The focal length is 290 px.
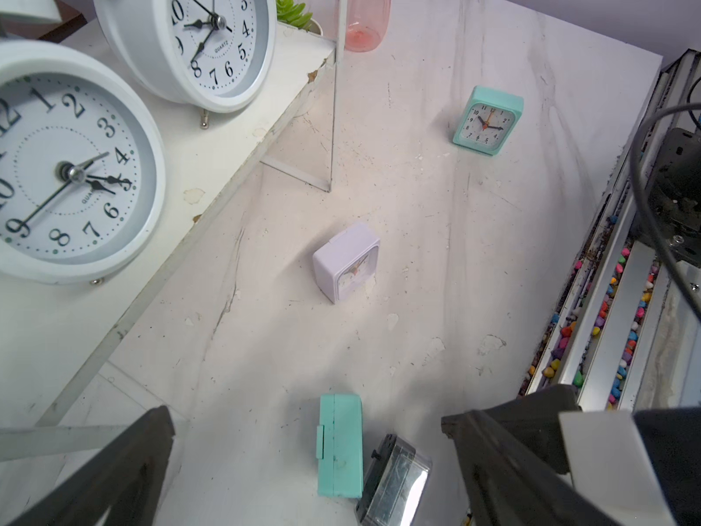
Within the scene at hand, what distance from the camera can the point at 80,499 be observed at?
5.5 centimetres

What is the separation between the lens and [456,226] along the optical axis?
1.205 feet

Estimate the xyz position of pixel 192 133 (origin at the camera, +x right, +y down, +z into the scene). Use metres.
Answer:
(-0.102, -0.078, 0.178)

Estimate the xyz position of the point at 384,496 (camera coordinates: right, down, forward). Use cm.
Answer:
(2.1, 14.8, 20.4)

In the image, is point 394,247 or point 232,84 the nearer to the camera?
point 232,84

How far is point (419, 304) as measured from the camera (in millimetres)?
322

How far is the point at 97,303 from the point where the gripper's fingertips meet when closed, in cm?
12.2

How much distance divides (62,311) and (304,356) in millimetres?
196

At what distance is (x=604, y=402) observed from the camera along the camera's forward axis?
305 millimetres

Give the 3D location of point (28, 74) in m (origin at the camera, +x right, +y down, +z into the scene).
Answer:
(-0.100, -0.055, 0.079)

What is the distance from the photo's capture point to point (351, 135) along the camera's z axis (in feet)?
1.364

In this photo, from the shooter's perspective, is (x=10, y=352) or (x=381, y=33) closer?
(x=10, y=352)

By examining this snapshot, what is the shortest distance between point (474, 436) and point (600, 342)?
31.8 centimetres

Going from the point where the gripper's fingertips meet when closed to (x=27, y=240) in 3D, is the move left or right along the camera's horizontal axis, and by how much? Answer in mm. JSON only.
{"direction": "left", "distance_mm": 108}

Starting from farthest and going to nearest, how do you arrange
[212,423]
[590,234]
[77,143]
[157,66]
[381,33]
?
[381,33] → [590,234] → [212,423] → [157,66] → [77,143]

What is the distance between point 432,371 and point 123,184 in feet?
0.927

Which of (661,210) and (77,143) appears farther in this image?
(661,210)

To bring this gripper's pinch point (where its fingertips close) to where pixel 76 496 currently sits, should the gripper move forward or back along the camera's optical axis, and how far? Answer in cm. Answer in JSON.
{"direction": "back", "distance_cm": 4.0}

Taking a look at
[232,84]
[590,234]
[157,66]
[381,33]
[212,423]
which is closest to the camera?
[157,66]

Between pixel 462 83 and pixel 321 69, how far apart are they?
1.155ft

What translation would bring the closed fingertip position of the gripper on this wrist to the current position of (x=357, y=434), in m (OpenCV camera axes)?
(0.014, 0.065, 0.117)

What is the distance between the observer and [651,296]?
14.03 inches

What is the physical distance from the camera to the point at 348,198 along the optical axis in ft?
1.214

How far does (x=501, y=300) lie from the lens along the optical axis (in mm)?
334

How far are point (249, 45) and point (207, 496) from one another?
319 mm

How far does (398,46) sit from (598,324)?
475mm

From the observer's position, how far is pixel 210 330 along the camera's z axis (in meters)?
0.288
